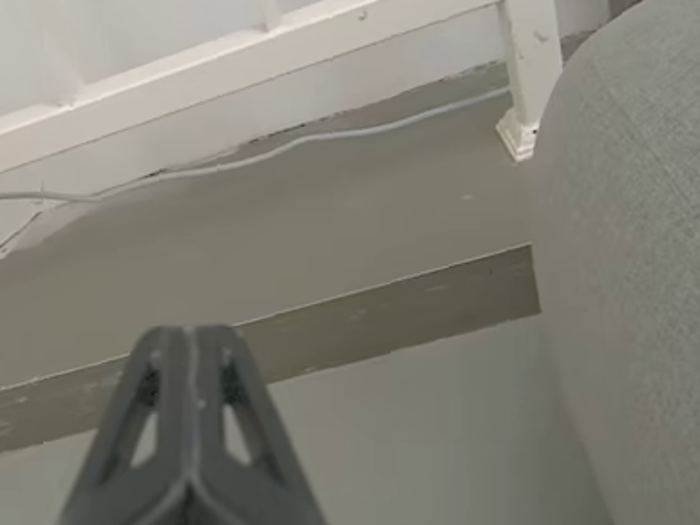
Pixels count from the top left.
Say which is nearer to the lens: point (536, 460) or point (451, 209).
point (536, 460)

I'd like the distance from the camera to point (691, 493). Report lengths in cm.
about 31.8 cm

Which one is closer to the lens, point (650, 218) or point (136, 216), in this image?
point (650, 218)

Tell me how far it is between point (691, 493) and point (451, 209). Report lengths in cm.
about 49.4 cm

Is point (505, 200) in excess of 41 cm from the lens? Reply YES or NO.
YES

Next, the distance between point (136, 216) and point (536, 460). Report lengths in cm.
about 50.6 cm

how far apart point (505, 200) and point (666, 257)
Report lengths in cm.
about 44.2 cm

